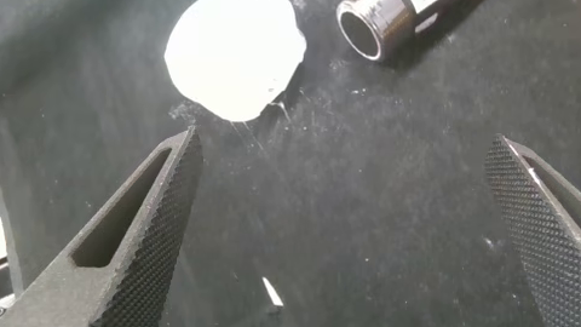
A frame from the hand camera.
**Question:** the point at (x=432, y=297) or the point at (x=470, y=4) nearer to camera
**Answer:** The point at (x=432, y=297)

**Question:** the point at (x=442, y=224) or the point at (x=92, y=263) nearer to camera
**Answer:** The point at (x=92, y=263)

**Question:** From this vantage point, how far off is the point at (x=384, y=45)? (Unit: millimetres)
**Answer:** 250 mm

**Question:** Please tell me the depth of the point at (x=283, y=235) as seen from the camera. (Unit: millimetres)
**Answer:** 266 mm

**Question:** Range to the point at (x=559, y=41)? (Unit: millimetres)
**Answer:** 233 mm

